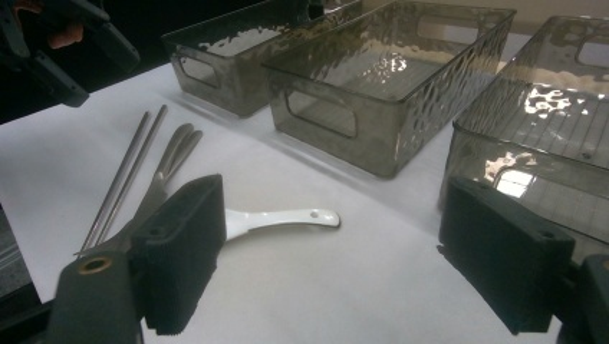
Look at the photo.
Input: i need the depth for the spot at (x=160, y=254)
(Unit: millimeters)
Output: about 65 mm
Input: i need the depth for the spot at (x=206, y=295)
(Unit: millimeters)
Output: about 210 mm
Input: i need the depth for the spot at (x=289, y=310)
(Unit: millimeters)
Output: about 197 mm
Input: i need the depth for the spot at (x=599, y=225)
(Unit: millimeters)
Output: about 168 mm
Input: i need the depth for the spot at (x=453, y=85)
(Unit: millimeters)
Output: about 291 mm
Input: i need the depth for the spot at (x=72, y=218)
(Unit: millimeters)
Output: about 280 mm
